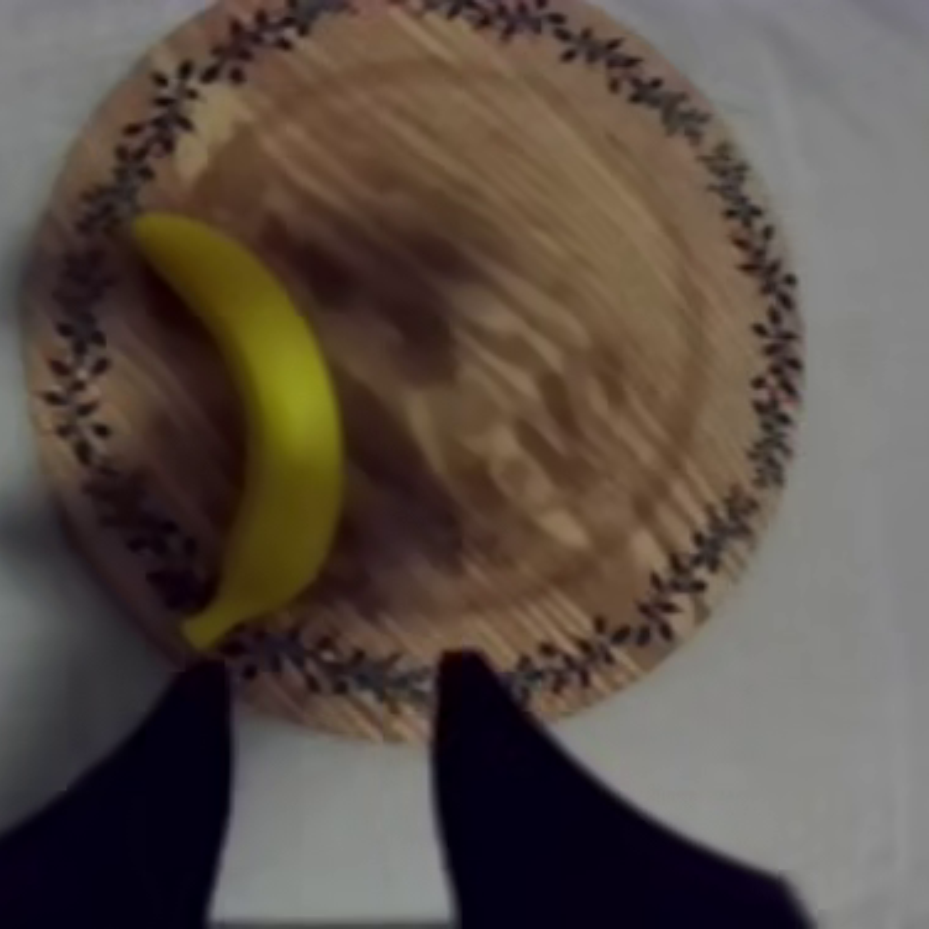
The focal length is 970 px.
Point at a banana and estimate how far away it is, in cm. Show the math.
Position in the image: (265, 455)
Endpoints: (226, 236), (271, 611)
Apparent span = √((271 - 226)² + (611 - 236)²) = 378 px
Physical span ≈ 12.5 cm
Distance = focal length · physical span / apparent span = 970 · 12.5 / 378 = 32.1 cm
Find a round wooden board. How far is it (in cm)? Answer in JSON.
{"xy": [576, 324], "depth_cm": 35.8}
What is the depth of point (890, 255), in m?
0.39
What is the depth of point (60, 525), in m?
0.32
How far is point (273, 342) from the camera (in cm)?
30.5
